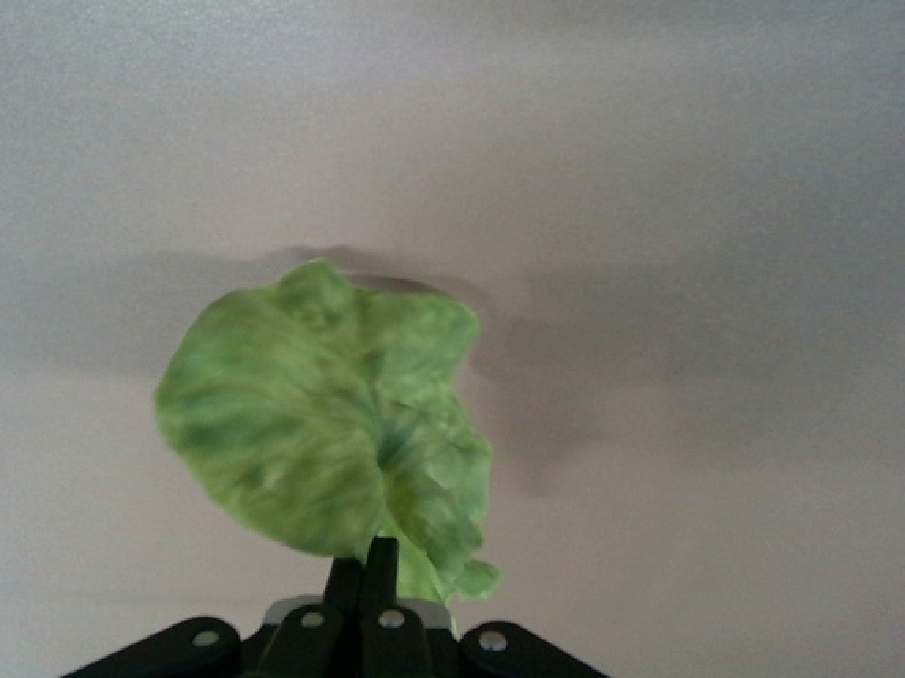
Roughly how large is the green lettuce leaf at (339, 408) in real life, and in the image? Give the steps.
Real span ≈ 10.6 cm
Edge pixels: (184, 340), (488, 474)
Span in the image = √((488 - 184)² + (474 - 340)²) = 332 px
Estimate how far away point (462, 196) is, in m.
0.202
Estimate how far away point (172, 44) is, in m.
0.183
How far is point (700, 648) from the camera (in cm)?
31.9
